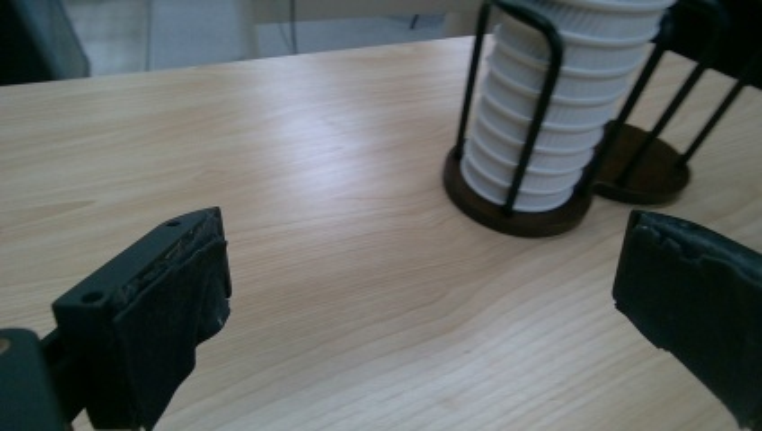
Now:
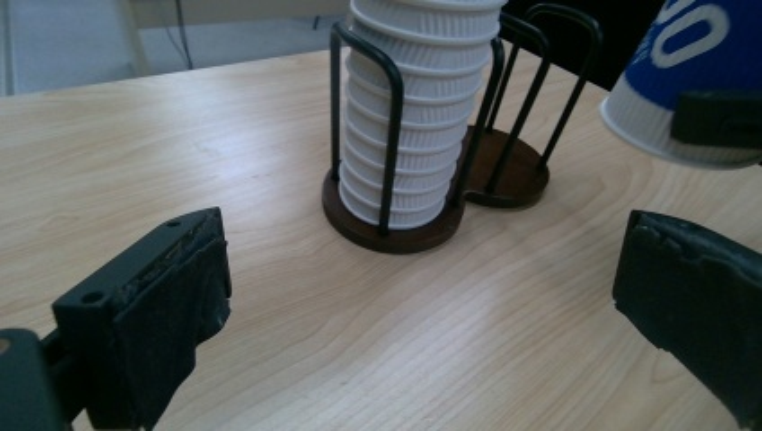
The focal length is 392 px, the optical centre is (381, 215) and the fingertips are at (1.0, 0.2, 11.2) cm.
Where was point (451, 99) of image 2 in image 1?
[609, 73]
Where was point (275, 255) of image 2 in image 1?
[398, 224]
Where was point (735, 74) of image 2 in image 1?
out of view
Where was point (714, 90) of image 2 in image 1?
out of view
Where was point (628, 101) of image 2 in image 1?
out of view
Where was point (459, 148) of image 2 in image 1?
[599, 134]
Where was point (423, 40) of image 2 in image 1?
[593, 5]
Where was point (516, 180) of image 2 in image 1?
[651, 176]
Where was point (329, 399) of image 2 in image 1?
[452, 364]
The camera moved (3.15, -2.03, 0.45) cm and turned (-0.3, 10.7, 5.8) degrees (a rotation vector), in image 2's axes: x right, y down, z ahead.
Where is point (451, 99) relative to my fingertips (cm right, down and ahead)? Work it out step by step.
In image 1: (609, 73)
Lens distortion: small
Without the rotation = (609, 73) rotated by (0.3, -10.7, -5.8) degrees = (506, 65)
Parallax in x = 506 - 451 = 55 px
Pixels from centre = 506 - 381 = 125 px
Depth = (focal length × move right - pixels from centre × move ahead) / parallax = (392 × 3.15 - 125 × 0.45) / 55 = (1234.8 - 56.25) / 55 = 1178.55 / 55 = 21.4 cm
Right of the camera = (x - centre x) × depth / focal length = (451 - 381) × 21.4 / 392 = 3.8 cm
Down from the camera = (y - centre y) × depth / focal length = (99 - 215) × 21.4 / 392 = -6.3 cm
Offset = (right, down, depth) - fingertips = (3.8, -6.3, 21.4) - (1.0, 0.2, 11.2) = (2.8, -6.5, 10.2) cm
Is that point where the fingertips would close? no
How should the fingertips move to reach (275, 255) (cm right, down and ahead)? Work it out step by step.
In image 1: (398, 224)
Lens distortion: small
Without the rotation = (398, 224) rotated by (0.3, -10.7, -5.8) degrees = (325, 224)
Parallax in x = 325 - 275 = 50 px
Pixels from centre = 325 - 381 = -56 px
Depth = (focal length × move right - pixels from centre × move ahead) / parallax = (392 × 3.15 - (-56) × 0.45) / 50 = (1234.8 - (-25.2)) / 50 = 1260 / 50 = 25.2 cm
Right of the camera = (x - centre x) × depth / focal length = (275 - 381) × 25.2 / 392 = -6.8 cm
Down from the camera = (y - centre y) × depth / focal length = (255 - 215) × 25.2 / 392 = 2.6 cm
Offset = (right, down, depth) - fingertips = (-6.8, 2.6, 25.2) - (1.0, 0.2, 11.2) = (-7.8, 2.4, 14.0) cm
Is that point where the fingertips would close? no
